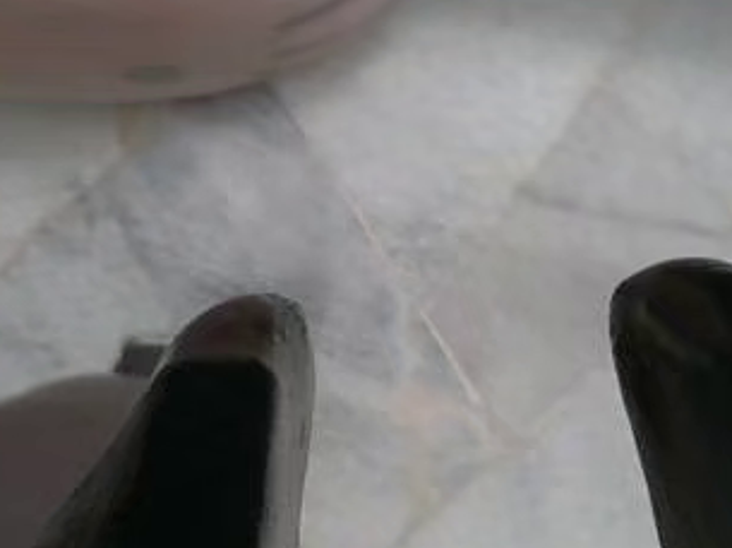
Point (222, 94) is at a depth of 24.0 inches.
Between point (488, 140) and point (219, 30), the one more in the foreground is point (219, 30).
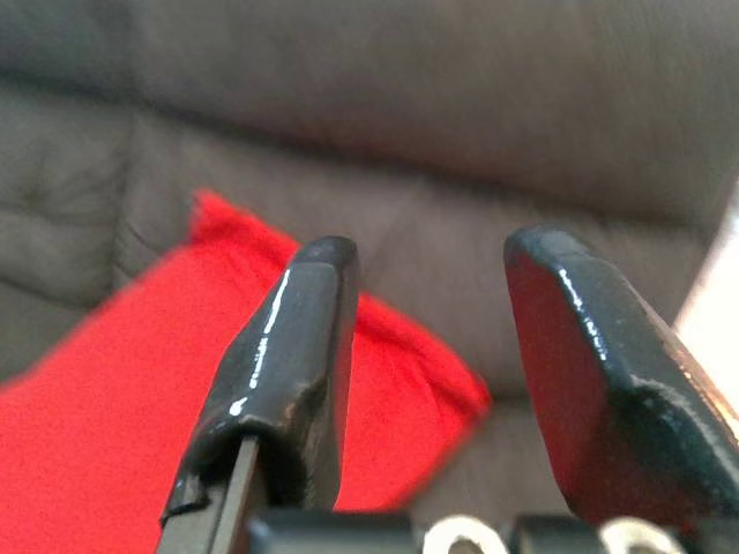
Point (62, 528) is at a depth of 12.0 inches.
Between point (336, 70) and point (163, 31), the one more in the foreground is point (336, 70).
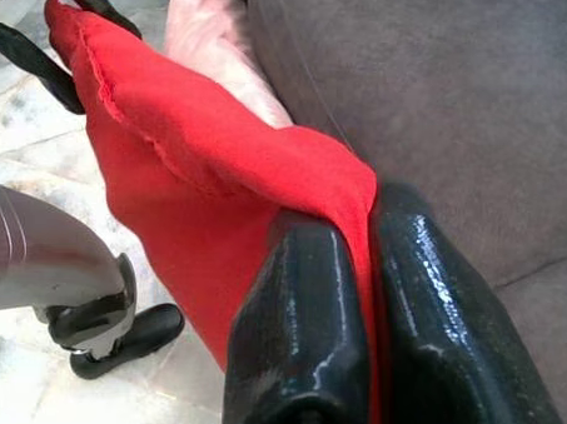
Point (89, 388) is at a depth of 28.8 inches.
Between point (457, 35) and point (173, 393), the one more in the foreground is point (457, 35).
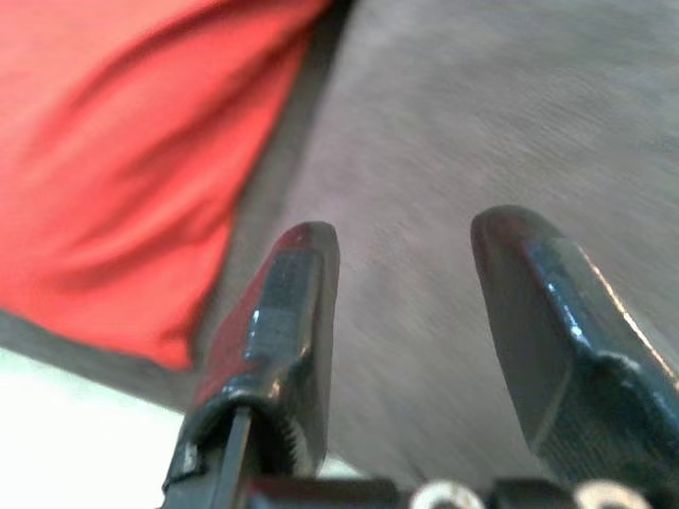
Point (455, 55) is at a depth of 9.2 inches.
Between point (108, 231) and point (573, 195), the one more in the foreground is point (573, 195).
